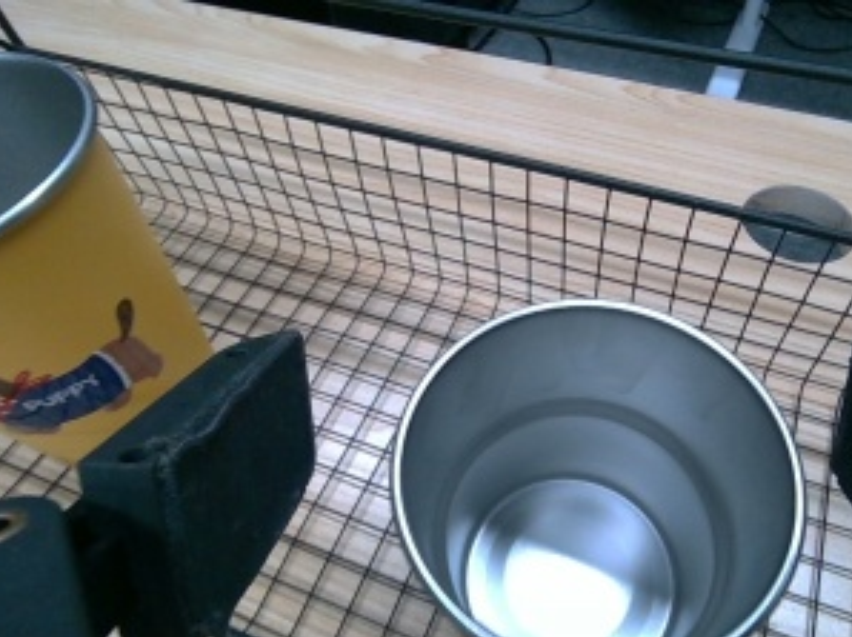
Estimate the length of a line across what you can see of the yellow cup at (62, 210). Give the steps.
Actual size ~ 11.1 cm
Edges: (62, 67), (62, 458)
Size in pixels = 458 - 67 = 391 px
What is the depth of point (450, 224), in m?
0.282
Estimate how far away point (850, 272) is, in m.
0.259
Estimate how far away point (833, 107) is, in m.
1.345
